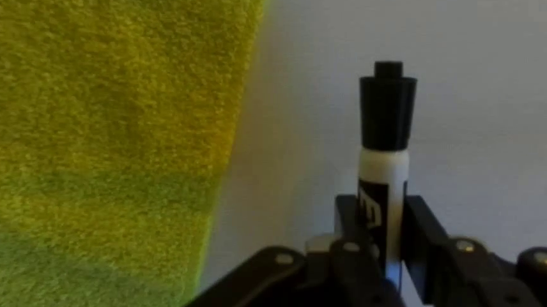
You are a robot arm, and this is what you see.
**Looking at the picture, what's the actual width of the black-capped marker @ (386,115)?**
16 mm

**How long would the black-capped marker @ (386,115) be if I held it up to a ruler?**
61 mm

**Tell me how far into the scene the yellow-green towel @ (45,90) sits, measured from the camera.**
174 mm

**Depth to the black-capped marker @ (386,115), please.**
143 mm

